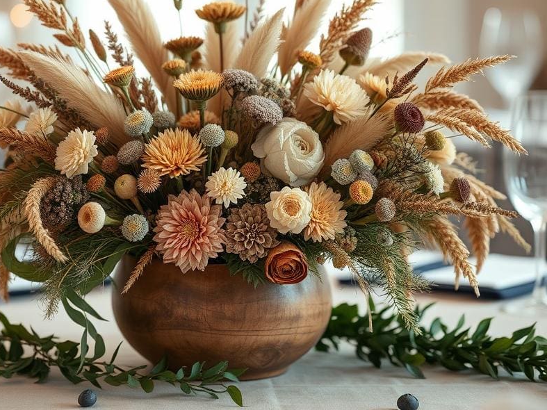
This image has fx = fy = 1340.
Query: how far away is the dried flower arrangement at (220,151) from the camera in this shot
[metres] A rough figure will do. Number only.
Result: 1.26
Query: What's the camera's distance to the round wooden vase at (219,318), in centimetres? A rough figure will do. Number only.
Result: 124
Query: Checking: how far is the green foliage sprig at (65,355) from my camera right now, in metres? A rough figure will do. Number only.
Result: 1.32
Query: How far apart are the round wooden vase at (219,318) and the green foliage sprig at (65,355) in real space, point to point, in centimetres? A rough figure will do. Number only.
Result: 17
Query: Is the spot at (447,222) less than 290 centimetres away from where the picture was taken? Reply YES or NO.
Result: YES.
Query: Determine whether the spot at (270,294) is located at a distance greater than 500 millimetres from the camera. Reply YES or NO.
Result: YES.
